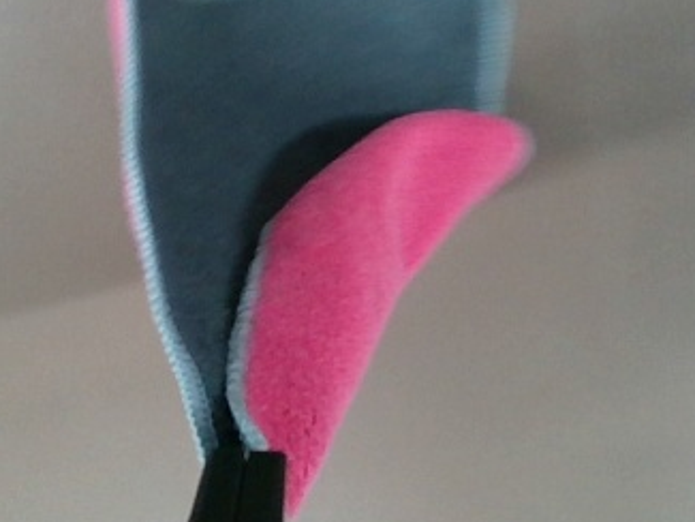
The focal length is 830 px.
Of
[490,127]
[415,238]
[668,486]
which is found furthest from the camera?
[668,486]

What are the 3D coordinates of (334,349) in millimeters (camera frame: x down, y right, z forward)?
(23, -4, 220)

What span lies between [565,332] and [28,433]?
294 millimetres

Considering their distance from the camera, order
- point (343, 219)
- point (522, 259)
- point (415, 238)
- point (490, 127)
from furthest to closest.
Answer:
1. point (522, 259)
2. point (490, 127)
3. point (415, 238)
4. point (343, 219)

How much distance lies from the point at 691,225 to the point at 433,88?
158 millimetres

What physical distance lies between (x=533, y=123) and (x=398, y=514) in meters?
0.246

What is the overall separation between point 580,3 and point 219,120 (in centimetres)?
17.2

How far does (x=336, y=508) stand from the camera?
0.492 meters

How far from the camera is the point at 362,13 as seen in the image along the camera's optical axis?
35.1 centimetres

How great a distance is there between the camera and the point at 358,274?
0.251 m

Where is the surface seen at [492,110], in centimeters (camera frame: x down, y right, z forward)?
(-7.0, 6.7, 38.1)

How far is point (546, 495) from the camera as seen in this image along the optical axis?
0.501 metres

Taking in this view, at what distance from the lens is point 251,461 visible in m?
0.155

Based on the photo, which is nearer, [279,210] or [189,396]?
[189,396]

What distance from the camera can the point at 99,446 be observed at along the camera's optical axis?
457 mm

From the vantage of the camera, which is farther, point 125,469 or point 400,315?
point 125,469

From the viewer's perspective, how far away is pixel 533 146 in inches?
15.56

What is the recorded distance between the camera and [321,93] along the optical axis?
35.1cm

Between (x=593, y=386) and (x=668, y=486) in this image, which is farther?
(x=668, y=486)

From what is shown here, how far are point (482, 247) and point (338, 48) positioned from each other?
0.129 meters

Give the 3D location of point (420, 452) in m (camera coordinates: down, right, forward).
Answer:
(0.107, 0.040, 0.478)

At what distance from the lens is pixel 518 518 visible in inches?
19.99

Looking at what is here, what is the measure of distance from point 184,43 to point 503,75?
14.5cm
